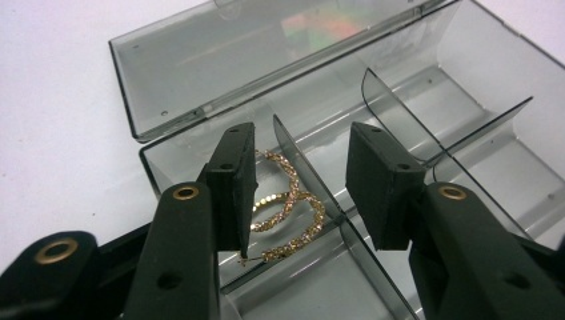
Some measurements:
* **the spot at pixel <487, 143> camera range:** 6.5 inches
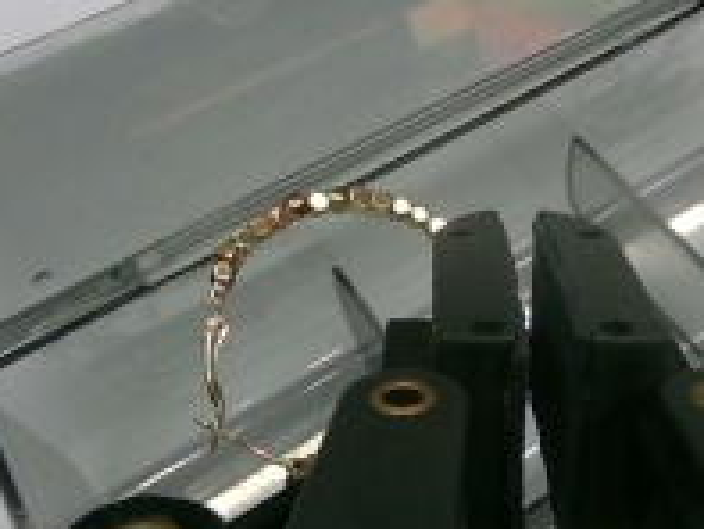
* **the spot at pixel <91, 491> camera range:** 6.2 inches
